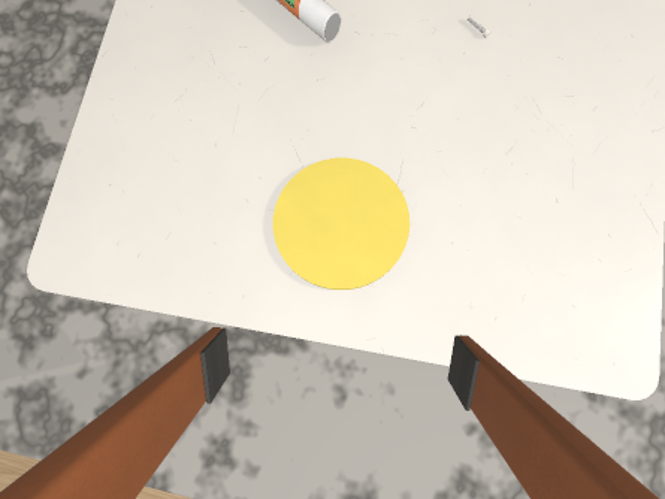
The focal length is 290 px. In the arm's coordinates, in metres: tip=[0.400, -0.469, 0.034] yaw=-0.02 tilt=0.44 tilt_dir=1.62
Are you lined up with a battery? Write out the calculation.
Battery: pixel (316, 17)
Going straight down, the gripper lands at: (342, 345)
Offset right in the picture ≈ -0.025 m
Offset up in the picture ≈ 0.223 m
Picture right, in the arm's axes = (cos(yaw), sin(yaw)) = (cos(-0.02), sin(-0.02)) = (1.000, -0.020)
Picture up, in the arm's axes = (-sin(yaw), cos(yaw)) = (0.020, 1.000)
Move = offset right * picture right + offset up * picture up = -0.025 * (1.000, -0.020) + 0.223 * (0.020, 1.000) = (-0.021, 0.224) m
New position = tip + move = (0.400, -0.469) + (-0.021, 0.224) = (0.379, -0.245) m
Length of the move = sqrt((-0.021)^2 + 0.224^2) = 0.225 m
Lined up (within 0.02 m)? 0.225 >= 0.02, so no
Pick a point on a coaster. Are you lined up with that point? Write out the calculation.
Coaster: pixel (341, 223)
Going straight down, the gripper lands at: (342, 345)
Offset right in the picture ≈ -0.004 m
Offset up in the picture ≈ 0.080 m
Picture right, in the arm's axes = (cos(yaw), sin(yaw)) = (cos(-0.02), sin(-0.02)) = (1.000, -0.020)
Picture up, in the arm's axes = (-sin(yaw), cos(yaw)) = (0.020, 1.000)
Move = offset right * picture right + offset up * picture up = -0.004 * (1.000, -0.020) + 0.080 * (0.020, 1.000) = (-0.002, 0.080) m
New position = tip + move = (0.400, -0.469) + (-0.002, 0.080) = (0.398, -0.389) m
Length of the move = sqrt((-0.002)^2 + 0.080^2) = 0.080 m
Lined up (within 0.02 m)? 0.080 >= 0.02, so no
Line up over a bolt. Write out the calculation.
Bolt: pixel (478, 27)
Going straight down, the gripper lands at: (342, 345)
Offset right in the picture ≈ 0.092 m
Offset up in the picture ≈ 0.232 m
Picture right, in the arm's axes = (cos(yaw), sin(yaw)) = (cos(-0.02), sin(-0.02)) = (1.000, -0.020)
Picture up, in the arm's axes = (-sin(yaw), cos(yaw)) = (0.020, 1.000)
Move = offset right * picture right + offset up * picture up = 0.092 * (1.000, -0.020) + 0.232 * (0.020, 1.000) = (0.097, 0.230) m
New position = tip + move = (0.400, -0.469) + (0.097, 0.230) = (0.497, -0.239) m
Length of the move = sqrt(0.097^2 + 0.230^2) = 0.250 m
Lined up before moving (within 0.02 m)? 0.250 >= 0.02, so no
